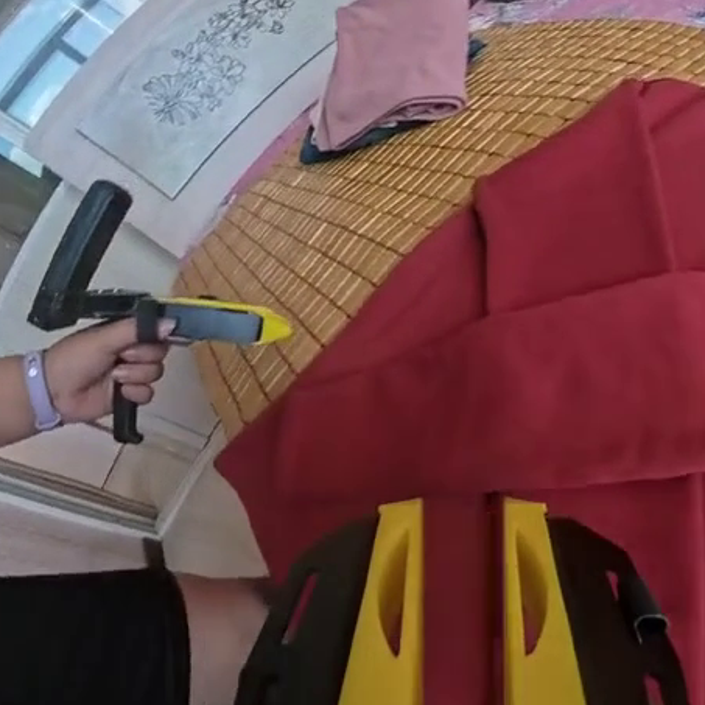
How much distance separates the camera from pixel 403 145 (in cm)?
59.2

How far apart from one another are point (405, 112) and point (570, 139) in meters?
0.28

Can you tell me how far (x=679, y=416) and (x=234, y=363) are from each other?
486mm

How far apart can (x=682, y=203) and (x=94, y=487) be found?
1854 millimetres

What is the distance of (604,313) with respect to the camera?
0.24 m

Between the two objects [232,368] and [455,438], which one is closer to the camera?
[455,438]

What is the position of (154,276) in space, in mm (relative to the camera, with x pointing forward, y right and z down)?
(1172, -530, -228)

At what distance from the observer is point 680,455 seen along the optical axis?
0.560 feet

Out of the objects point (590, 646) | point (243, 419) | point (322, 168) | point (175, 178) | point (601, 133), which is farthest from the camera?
point (175, 178)

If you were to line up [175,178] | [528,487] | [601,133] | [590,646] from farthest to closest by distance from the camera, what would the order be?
[175,178], [601,133], [528,487], [590,646]

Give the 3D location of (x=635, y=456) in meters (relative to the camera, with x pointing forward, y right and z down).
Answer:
(0.186, 0.143, 0.046)

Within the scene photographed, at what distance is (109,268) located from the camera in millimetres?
1124

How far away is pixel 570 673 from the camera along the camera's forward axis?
51 millimetres

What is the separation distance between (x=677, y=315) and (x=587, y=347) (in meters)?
0.06

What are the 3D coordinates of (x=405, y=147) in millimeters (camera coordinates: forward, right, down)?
(587, 57, -283)

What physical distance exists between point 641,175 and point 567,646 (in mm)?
358

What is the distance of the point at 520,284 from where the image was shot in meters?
0.29

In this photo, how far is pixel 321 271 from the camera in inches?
20.48

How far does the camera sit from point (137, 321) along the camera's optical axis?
347mm

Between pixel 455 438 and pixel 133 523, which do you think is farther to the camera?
pixel 133 523

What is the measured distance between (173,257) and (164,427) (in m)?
0.62

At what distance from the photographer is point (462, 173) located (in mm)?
457

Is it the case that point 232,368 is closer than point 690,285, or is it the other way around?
point 690,285
